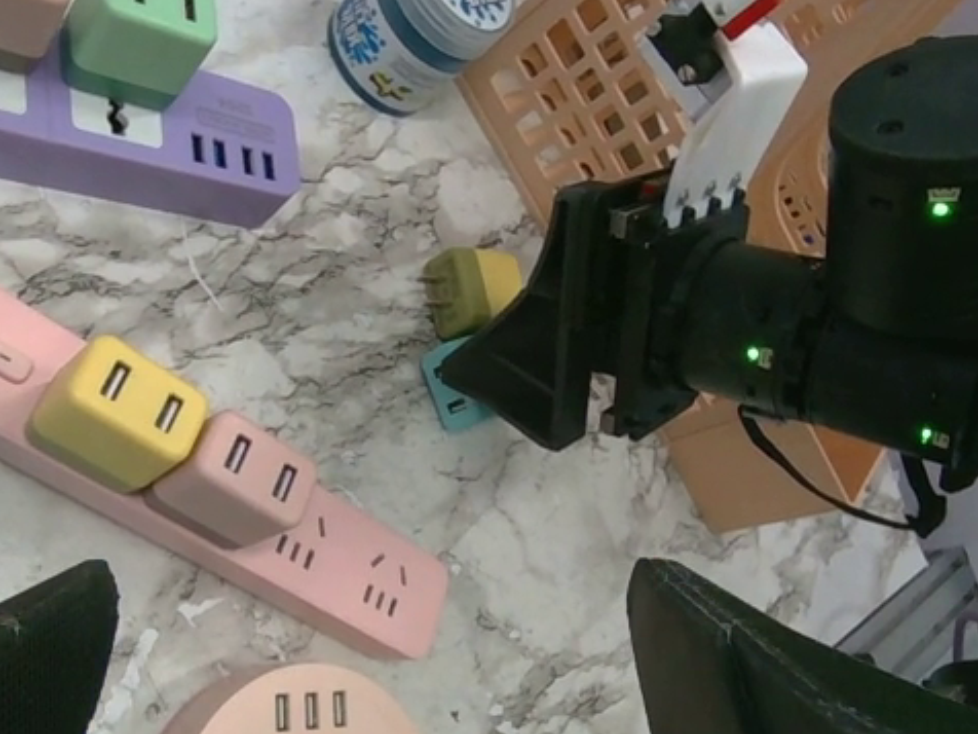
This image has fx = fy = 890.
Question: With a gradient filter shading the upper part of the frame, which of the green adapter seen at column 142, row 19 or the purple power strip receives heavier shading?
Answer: The green adapter

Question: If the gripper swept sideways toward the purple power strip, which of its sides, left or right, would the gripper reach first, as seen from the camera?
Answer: Right

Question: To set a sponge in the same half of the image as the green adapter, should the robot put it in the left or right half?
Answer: Left

